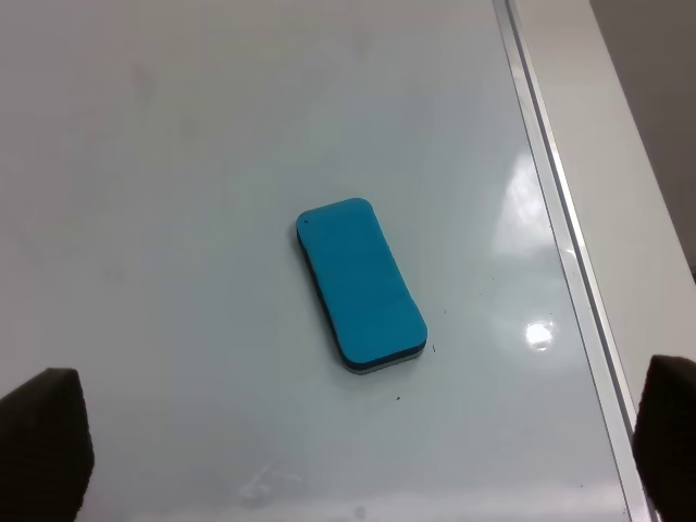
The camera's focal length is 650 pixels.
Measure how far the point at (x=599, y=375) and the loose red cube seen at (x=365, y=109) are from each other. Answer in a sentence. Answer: I can't spot any loose red cube.
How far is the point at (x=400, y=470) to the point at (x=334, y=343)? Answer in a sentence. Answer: The real-world distance between the point at (x=400, y=470) and the point at (x=334, y=343) is approximately 8.1 centimeters.
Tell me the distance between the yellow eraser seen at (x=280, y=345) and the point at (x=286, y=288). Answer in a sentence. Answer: There isn't a yellow eraser in this view.
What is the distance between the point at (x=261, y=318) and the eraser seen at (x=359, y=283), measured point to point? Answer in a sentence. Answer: Measured in 3D, the distance from the point at (x=261, y=318) to the eraser seen at (x=359, y=283) is 6.2 centimeters.
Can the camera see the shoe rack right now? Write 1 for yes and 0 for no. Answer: 0
